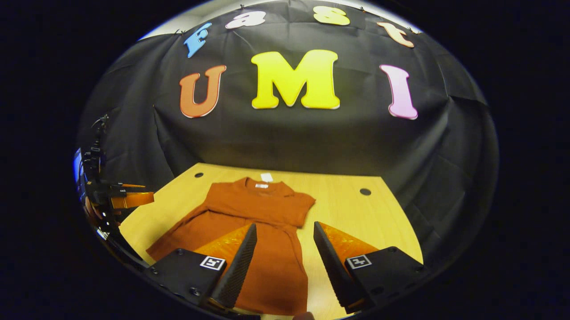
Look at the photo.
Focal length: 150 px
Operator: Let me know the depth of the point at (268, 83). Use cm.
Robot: 50.0 centimetres
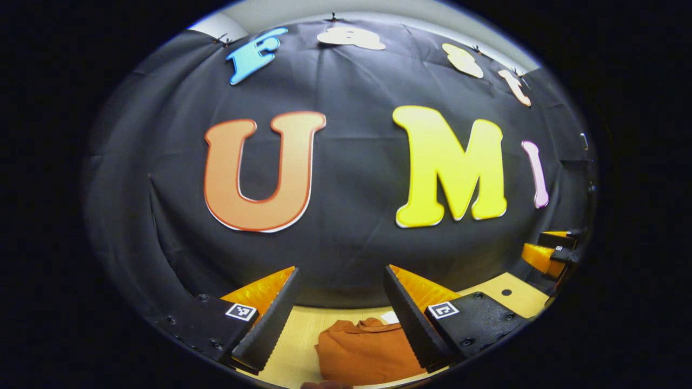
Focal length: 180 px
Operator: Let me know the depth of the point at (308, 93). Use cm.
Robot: 33.4 centimetres
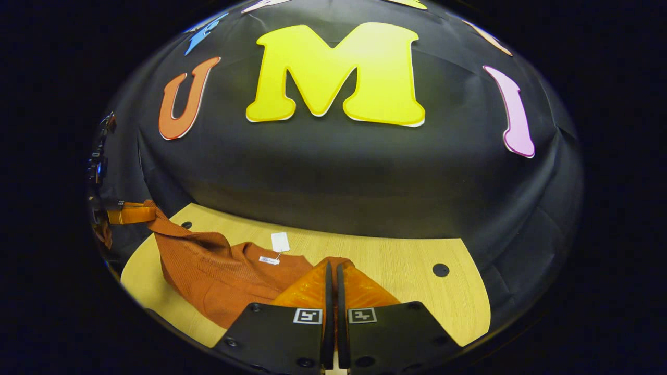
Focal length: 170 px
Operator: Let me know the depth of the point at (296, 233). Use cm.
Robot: 47.6 centimetres
